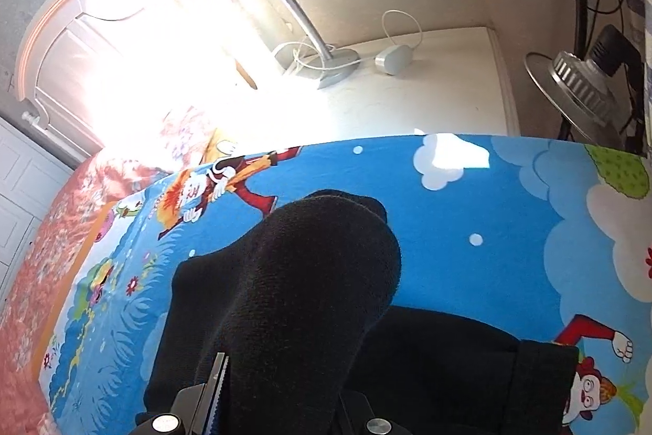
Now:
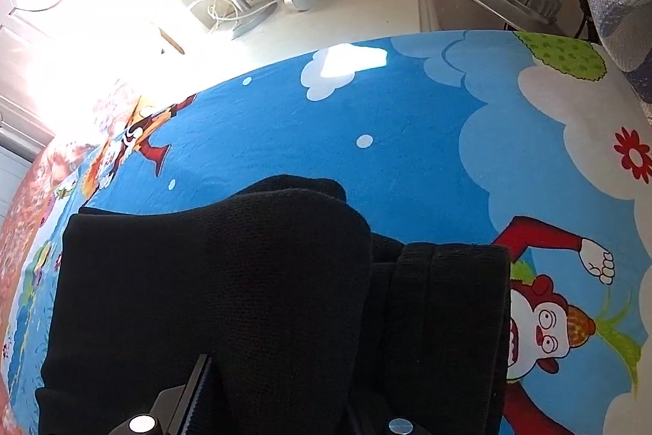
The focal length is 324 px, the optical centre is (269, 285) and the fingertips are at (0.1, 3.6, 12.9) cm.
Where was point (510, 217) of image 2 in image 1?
[572, 315]
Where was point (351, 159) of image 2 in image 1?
[464, 254]
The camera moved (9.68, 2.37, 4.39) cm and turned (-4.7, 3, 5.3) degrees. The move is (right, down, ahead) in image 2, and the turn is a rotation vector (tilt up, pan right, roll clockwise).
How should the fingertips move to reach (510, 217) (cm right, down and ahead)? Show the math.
Match in image 1: (572, 315)
Lens distortion: too large to triangulate
Depth by eye ≈ 13.5 cm
Right of the camera ≈ 12.8 cm
Down from the camera ≈ -3.6 cm
Offset = (right, down, depth) − fingertips = (12.8, -3.6, 13.5) − (0.1, 3.6, 12.9) = (12.7, -7.2, 0.6) cm
Between the fingers? no
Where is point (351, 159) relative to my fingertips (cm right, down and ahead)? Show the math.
Match in image 1: (464, 254)
Lens distortion: too large to triangulate
Depth by eye ≈ 20.4 cm
Right of the camera ≈ 5.5 cm
Down from the camera ≈ -8.6 cm
Offset = (right, down, depth) − fingertips = (5.5, -8.6, 20.4) − (0.1, 3.6, 12.9) = (5.4, -12.2, 7.5) cm
Between the fingers? no
